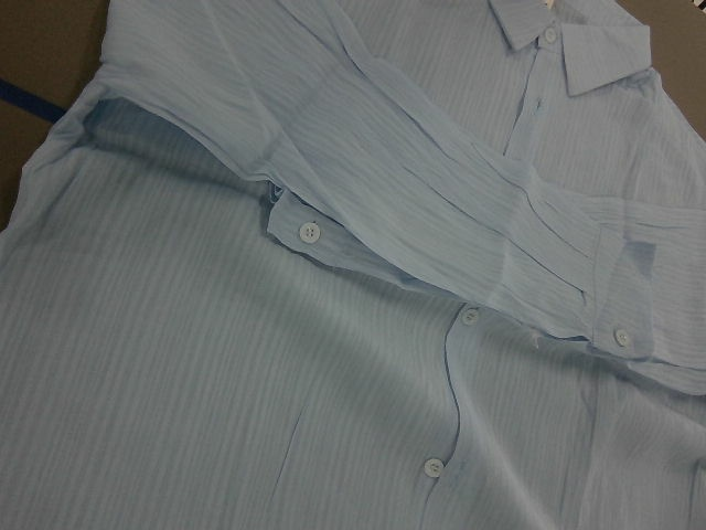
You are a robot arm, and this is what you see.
[request] Distance between the spot at (663, 103) and the spot at (301, 283) please
a: 39.0 centimeters
b: 25.5 centimeters
c: 59.7 centimeters
[reply] a
[request] Need to know how much deeper the spot at (301, 283) is than the spot at (57, 446).
a: 10.6 centimeters
b: 5.8 centimeters
c: 35.4 centimeters
d: 19.4 centimeters
[reply] b
[request] Give me the range from the camera to the spot at (663, 103).
a: 46.9 centimeters
b: 70.2 centimeters
[reply] a
[request] distance from camera to the spot at (1, 248)?
a: 25.1 centimeters
b: 73.0 centimeters
c: 124.5 centimeters
d: 42.8 centimeters
[reply] a
[request] Tell me how far into the scene the spot at (440, 430) sits, measured from the camera.
a: 14.8 centimeters
b: 3.1 centimeters
c: 6.7 centimeters
d: 32.4 centimeters
[reply] d
